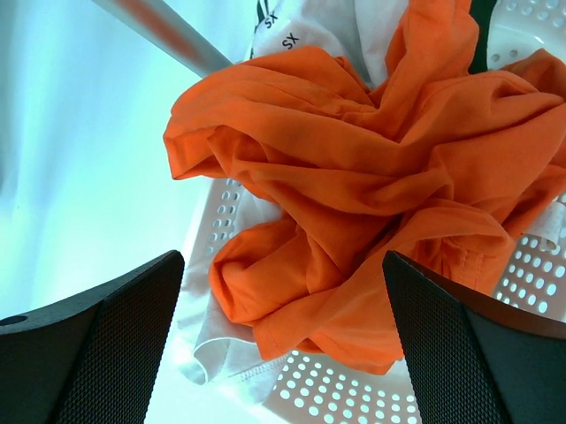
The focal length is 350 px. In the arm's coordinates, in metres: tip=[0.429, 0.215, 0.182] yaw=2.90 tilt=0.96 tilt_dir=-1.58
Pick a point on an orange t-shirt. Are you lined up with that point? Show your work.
Orange t-shirt: at (354, 169)
Spot straight below the gripper: (310, 247)
Gap right in the image ≈ 0.026 m
Gap up in the image ≈ 0.040 m
Image right, in the arm's axes = (cos(yaw), sin(yaw)) = (cos(2.90), sin(2.90)) = (-0.971, 0.239)
Image up, in the arm's axes = (-sin(yaw), cos(yaw)) = (-0.239, -0.971)
Move = gap right × image right + gap up × image up = 0.026 × (-0.971, 0.239) + 0.040 × (-0.239, -0.971) = (-0.035, -0.033) m
New position = tip + move = (0.429, 0.215) + (-0.035, -0.033) = (0.394, 0.182) m
Distance to move = √((-0.035)² + (-0.033)²) = 0.048 m
Lined up (within 0.02 m)? 0.048 ≥ 0.02, so no
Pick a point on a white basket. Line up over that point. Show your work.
White basket: at (531, 266)
Spot straight below the gripper: (310, 247)
Gap right in the image ≈ 0.129 m
Gap up in the image ≈ -0.017 m
Image right, in the arm's axes = (cos(yaw), sin(yaw)) = (cos(2.90), sin(2.90)) = (-0.971, 0.239)
Image up, in the arm's axes = (-sin(yaw), cos(yaw)) = (-0.239, -0.971)
Move = gap right × image right + gap up × image up = 0.129 × (-0.971, 0.239) + (-0.017) × (-0.239, -0.971) = (-0.121, 0.047) m
New position = tip + move = (0.429, 0.215) + (-0.121, 0.047) = (0.308, 0.262) m
Distance to move = √((-0.121)² + 0.047²) = 0.130 m
Lined up to begin with (within 0.02 m)? 0.130 ≥ 0.02, so no
